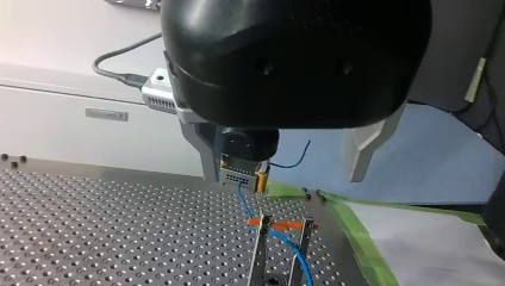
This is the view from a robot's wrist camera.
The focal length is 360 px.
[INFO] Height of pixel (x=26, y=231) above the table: 0.0 cm
